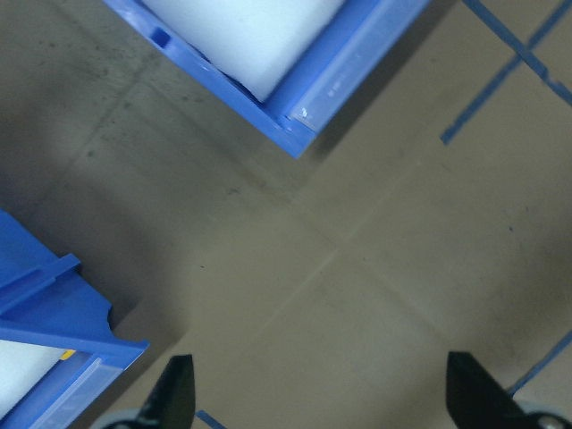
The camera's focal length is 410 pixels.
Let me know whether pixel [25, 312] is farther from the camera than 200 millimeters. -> yes
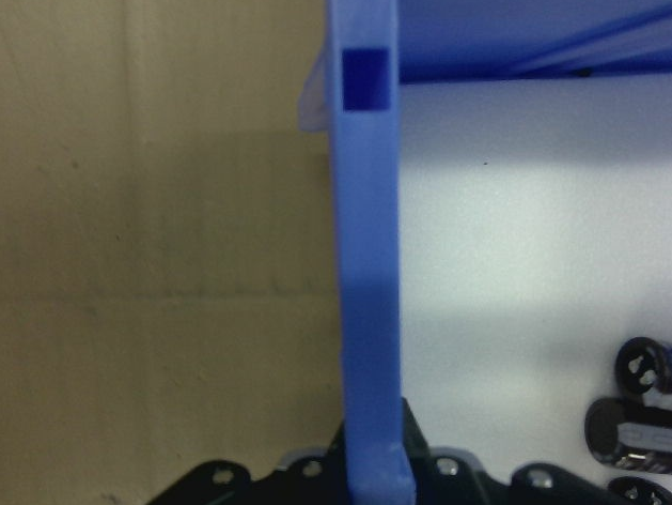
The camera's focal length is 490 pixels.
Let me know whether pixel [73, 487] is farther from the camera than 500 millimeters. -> no
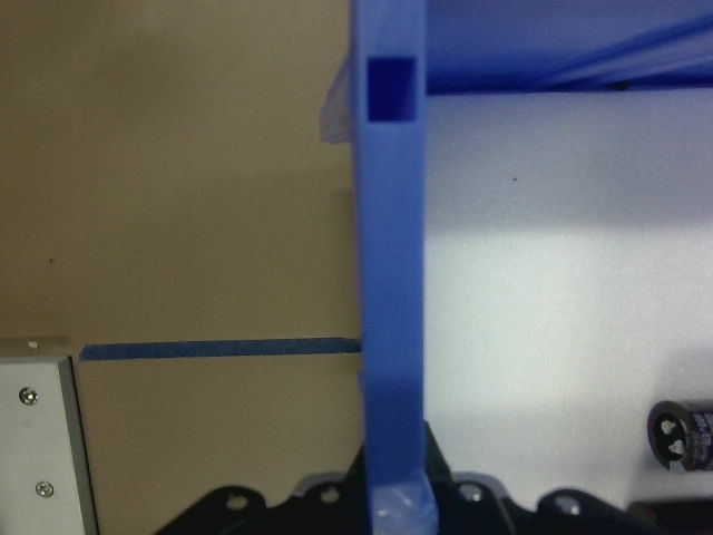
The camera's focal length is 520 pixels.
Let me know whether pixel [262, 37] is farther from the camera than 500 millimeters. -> no
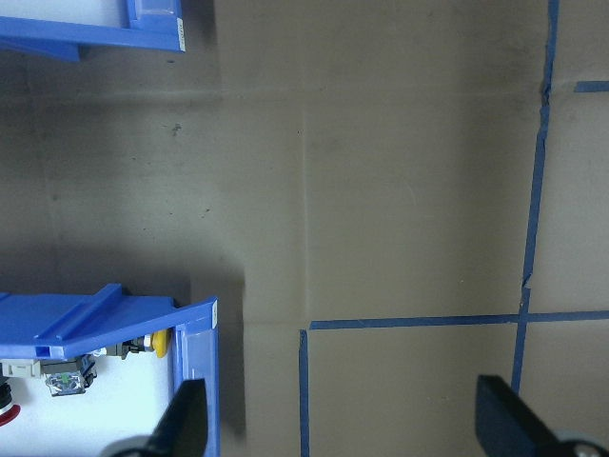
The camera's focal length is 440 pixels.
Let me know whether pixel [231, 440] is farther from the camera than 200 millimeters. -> yes
